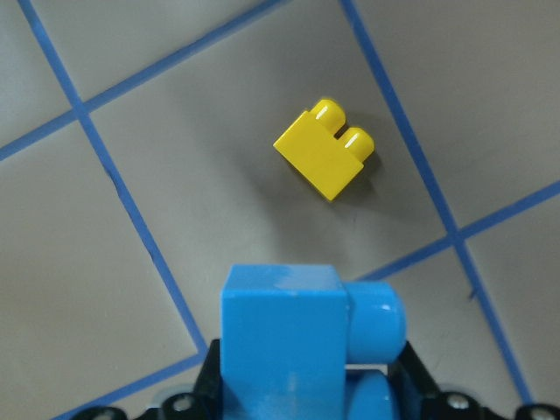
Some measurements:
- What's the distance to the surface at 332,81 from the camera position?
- Roughly 335 mm.
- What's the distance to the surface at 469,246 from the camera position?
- Roughly 342 mm.
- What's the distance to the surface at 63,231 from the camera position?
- Roughly 359 mm.
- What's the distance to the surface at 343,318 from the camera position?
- Roughly 119 mm.
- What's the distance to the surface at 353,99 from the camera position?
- Roughly 336 mm.
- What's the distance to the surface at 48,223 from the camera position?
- Roughly 359 mm.
